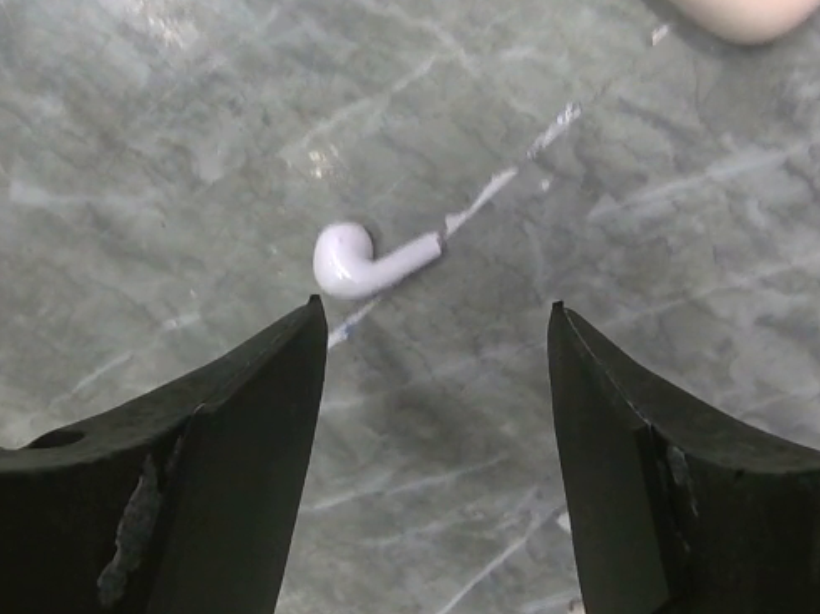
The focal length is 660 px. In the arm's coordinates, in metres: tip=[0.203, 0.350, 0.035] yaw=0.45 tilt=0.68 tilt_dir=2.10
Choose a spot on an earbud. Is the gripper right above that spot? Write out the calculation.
Earbud: pixel (350, 275)
Spot straight below the gripper: (444, 295)
Error right in the picture ≈ -0.022 m
Error up in the picture ≈ 0.008 m
Picture right, in the arm's axes = (cos(yaw), sin(yaw)) = (cos(0.45), sin(0.45)) = (0.900, 0.435)
Picture up, in the arm's axes = (-sin(yaw), cos(yaw)) = (-0.435, 0.900)
Move = error right · picture right + error up · picture up = -0.022 · (0.900, 0.435) + 0.008 · (-0.435, 0.900) = (-0.023, -0.002) m
New position = tip + move = (0.203, 0.350) + (-0.023, -0.002) = (0.180, 0.348) m
Distance to move = √((-0.023)² + (-0.002)²) = 0.023 m
Lined up (within 0.02 m)? 0.023 ≥ 0.02, so no
